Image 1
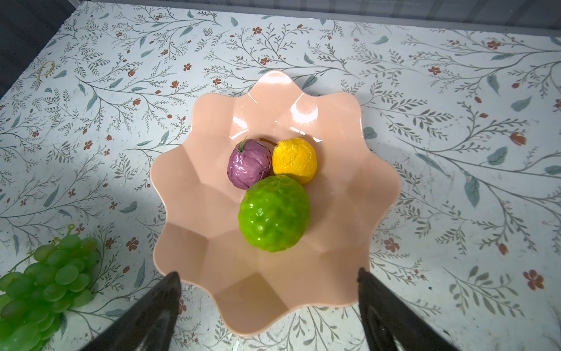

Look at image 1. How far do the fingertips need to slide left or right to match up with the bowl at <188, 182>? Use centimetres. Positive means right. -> -9.7
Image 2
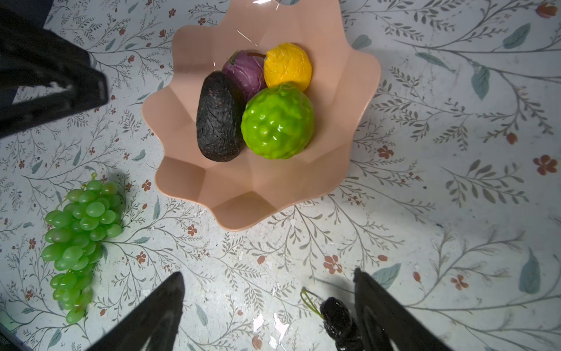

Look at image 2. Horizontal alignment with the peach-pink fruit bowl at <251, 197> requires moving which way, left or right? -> left
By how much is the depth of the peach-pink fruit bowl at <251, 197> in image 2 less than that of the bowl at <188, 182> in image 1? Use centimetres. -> 3.3
